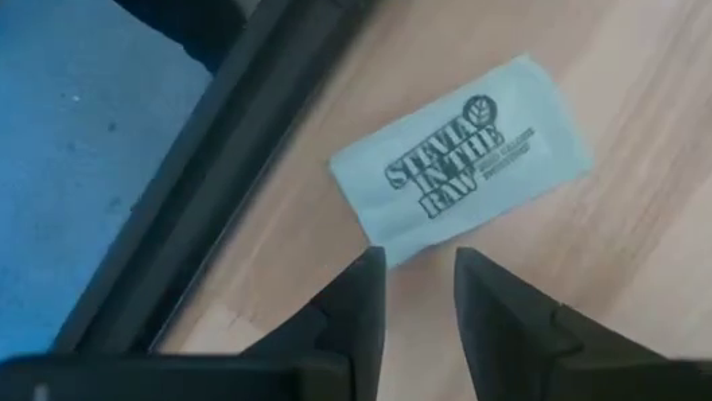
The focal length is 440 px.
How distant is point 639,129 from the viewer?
11.2 cm

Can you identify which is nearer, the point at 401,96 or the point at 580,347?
the point at 580,347

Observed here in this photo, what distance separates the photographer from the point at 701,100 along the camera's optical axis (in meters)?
0.11

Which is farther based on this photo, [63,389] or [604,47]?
[604,47]

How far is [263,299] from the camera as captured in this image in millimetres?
125

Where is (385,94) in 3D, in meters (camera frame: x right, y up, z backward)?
(0.008, 0.029, -0.119)

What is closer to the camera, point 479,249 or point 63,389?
point 63,389

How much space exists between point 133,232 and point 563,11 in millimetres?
133

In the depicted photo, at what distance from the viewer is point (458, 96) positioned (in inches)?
4.58

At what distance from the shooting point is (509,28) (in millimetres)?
114

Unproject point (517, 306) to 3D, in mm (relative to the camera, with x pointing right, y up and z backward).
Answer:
(29, -19, -75)

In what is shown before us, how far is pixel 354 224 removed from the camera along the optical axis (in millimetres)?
121

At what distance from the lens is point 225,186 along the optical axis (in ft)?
0.40

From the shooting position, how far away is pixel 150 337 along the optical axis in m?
0.13

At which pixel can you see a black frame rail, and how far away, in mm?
(216, 139), 123 mm

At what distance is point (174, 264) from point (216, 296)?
15 mm

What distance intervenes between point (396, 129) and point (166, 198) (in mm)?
67

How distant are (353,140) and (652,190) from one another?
0.266 feet
